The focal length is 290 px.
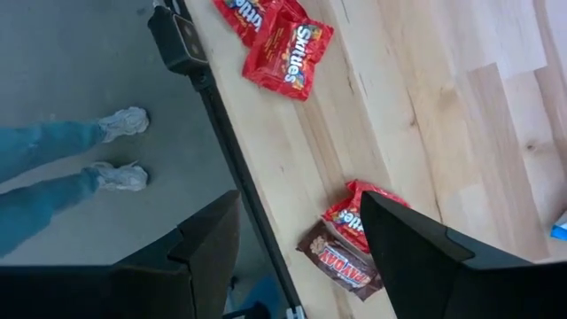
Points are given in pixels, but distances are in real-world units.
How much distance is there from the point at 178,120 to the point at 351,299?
40.79 inches

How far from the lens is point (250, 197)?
1.081ft

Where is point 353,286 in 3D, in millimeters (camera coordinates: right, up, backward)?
(78, -139, -310)

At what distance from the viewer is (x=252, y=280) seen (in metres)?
1.23

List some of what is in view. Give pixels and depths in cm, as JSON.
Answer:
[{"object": "brown pack", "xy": [341, 260], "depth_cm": 30.3}, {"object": "red pack", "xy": [349, 217], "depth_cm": 29.6}]

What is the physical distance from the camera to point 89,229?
1.29 m

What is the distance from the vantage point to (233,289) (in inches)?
48.80

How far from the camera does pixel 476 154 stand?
0.30 meters

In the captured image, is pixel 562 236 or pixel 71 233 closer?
pixel 562 236

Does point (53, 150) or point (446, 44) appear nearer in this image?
point (446, 44)

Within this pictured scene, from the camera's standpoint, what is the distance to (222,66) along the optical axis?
30.8cm

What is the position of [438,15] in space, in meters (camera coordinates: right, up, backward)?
(0.154, 0.140, -0.281)

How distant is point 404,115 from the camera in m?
0.30

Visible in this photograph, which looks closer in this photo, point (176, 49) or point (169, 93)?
point (176, 49)

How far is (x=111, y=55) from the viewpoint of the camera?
46.07 inches

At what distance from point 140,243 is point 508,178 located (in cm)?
135.8

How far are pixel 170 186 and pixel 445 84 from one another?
1149 mm

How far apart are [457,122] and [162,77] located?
44.53 inches
